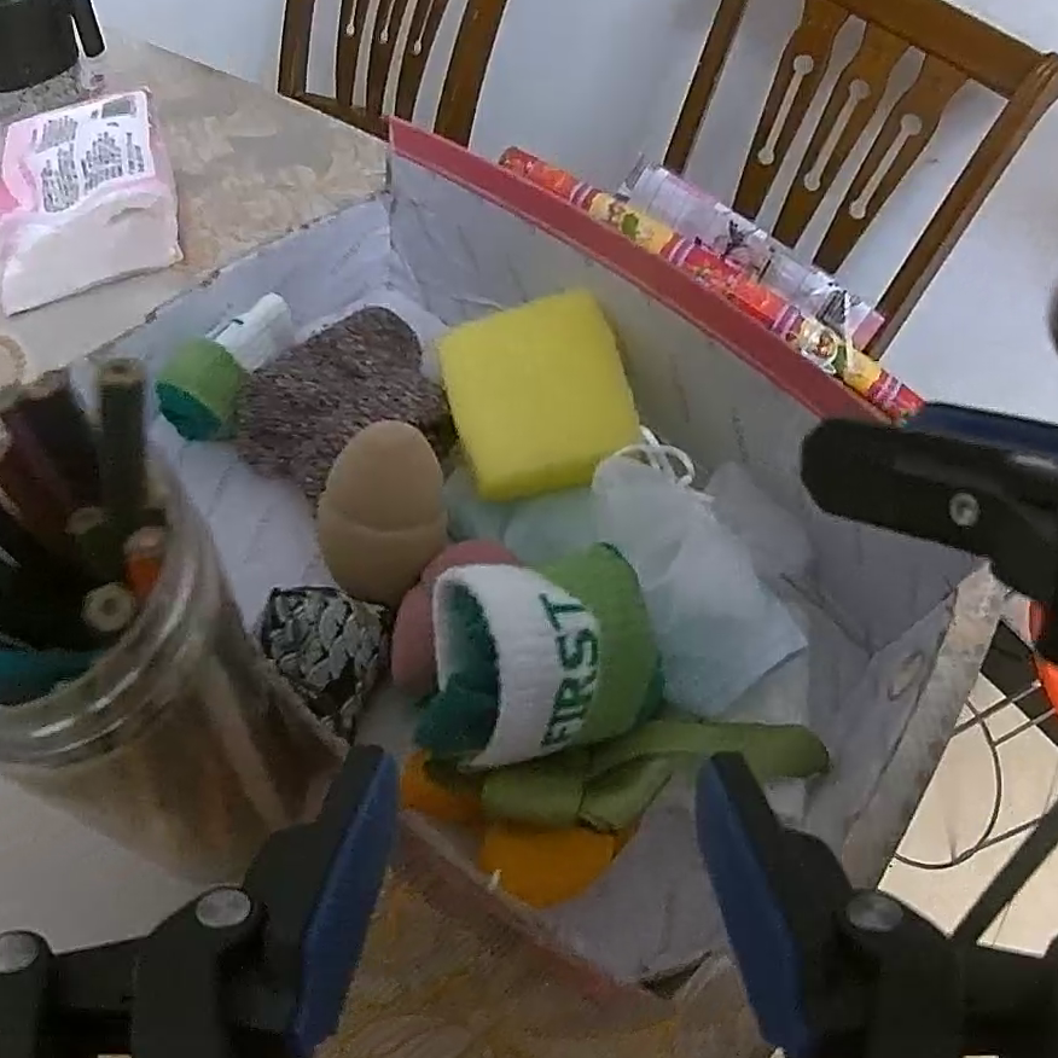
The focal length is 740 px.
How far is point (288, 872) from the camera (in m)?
0.086
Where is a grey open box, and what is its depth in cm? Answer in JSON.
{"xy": [538, 260], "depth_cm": 25.9}
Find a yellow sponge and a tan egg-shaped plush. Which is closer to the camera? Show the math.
Yellow sponge: pixel (538, 399), depth ≈ 23.6 cm
Tan egg-shaped plush: pixel (381, 507), depth ≈ 21.2 cm
Compare the depths: 21.2 < 23.6
Closer to the camera: tan egg-shaped plush
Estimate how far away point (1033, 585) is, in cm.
8.6
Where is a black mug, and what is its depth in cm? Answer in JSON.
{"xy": [30, 36], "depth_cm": 40.2}
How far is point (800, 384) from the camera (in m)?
0.215
